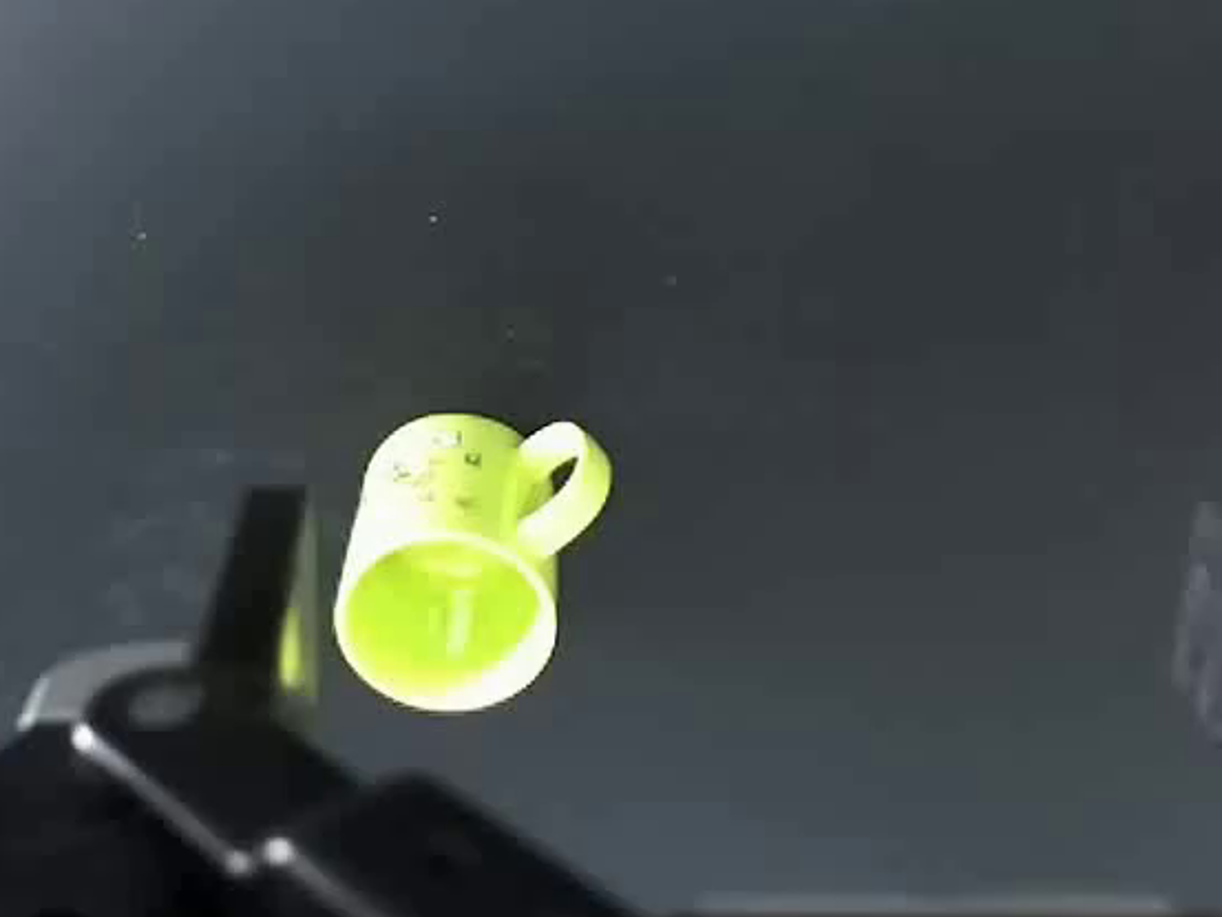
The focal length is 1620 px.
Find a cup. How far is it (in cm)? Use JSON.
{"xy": [460, 533], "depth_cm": 61.6}
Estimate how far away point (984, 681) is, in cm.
76.4
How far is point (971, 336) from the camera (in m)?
0.676
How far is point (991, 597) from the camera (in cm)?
74.1
